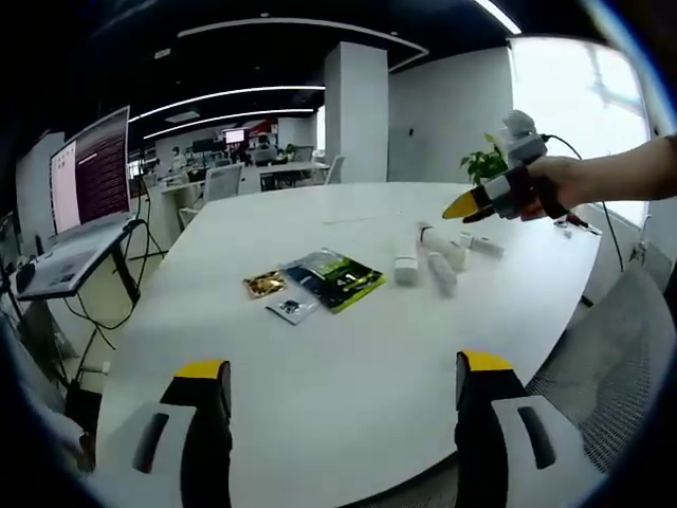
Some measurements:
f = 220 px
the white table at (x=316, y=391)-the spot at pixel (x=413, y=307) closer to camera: white table at (x=316, y=391)
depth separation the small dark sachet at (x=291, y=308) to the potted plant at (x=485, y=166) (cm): 55.0
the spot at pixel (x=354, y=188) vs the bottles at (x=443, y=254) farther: spot at pixel (x=354, y=188)
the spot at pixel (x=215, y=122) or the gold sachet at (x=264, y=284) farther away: spot at pixel (x=215, y=122)
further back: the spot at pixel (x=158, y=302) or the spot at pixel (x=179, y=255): spot at pixel (x=179, y=255)
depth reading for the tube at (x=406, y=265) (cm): 35.3
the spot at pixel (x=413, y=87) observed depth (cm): 290.2
